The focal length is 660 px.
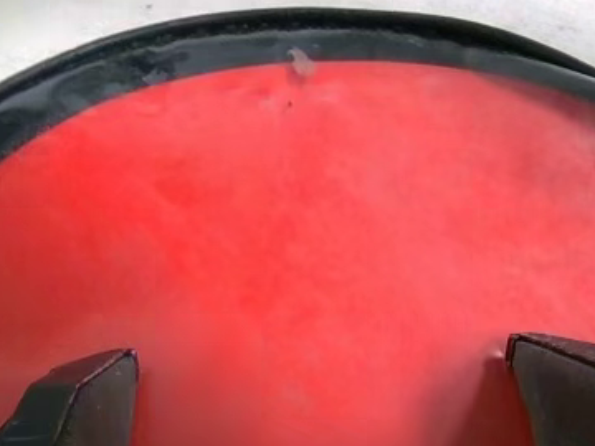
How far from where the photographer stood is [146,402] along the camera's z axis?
103 millimetres

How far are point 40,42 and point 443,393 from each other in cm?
12.8

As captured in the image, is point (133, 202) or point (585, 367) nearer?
point (585, 367)

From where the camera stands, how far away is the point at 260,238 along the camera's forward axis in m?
0.121

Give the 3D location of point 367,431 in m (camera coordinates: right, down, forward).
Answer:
(0.011, 0.033, 0.101)

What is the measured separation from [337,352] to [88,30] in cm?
10.9

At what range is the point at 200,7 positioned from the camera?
175mm

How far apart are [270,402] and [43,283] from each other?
0.046 metres

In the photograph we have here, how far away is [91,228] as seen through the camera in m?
0.121

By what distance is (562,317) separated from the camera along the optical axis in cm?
11.3

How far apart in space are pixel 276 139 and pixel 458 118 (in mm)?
38

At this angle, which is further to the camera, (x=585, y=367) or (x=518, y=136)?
(x=518, y=136)

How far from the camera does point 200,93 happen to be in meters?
0.141

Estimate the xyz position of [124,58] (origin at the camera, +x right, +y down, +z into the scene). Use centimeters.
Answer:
(-3.8, -3.6, 14.5)

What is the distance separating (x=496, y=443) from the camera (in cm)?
10.0

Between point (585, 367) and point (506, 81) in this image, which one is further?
point (506, 81)

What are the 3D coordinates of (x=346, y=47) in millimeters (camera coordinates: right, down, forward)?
(10, -38, 148)

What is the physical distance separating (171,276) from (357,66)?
6.3 cm

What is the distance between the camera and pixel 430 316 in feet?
0.371

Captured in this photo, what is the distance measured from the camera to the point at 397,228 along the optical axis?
12.3 centimetres

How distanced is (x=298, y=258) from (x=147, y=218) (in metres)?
0.030
